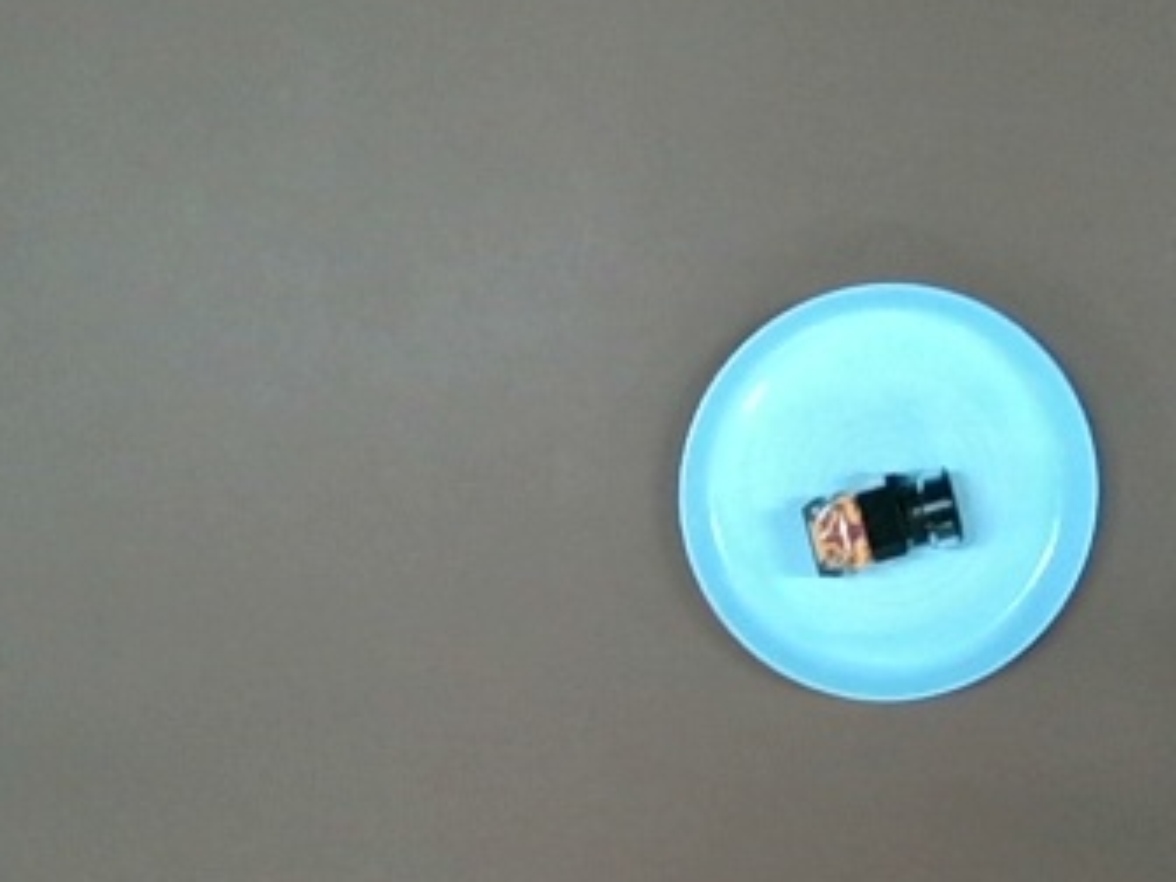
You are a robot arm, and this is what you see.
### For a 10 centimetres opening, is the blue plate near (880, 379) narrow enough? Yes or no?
No.

